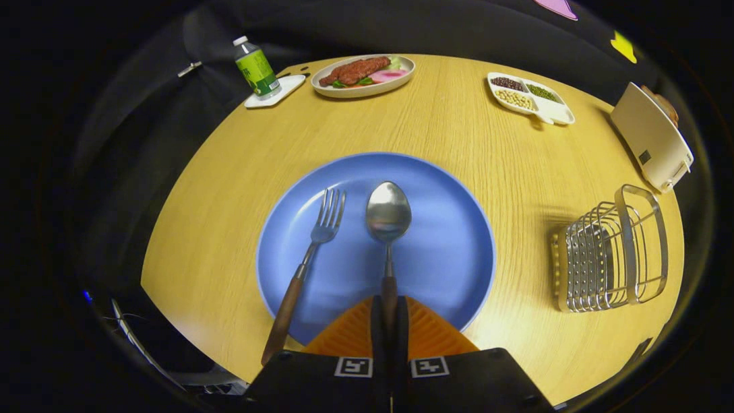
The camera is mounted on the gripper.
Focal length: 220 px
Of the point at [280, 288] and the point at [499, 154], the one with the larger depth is the point at [499, 154].
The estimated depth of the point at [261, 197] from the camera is 0.26 metres.
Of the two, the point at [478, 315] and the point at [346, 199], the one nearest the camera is the point at [478, 315].
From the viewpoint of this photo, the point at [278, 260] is 0.19 metres away.
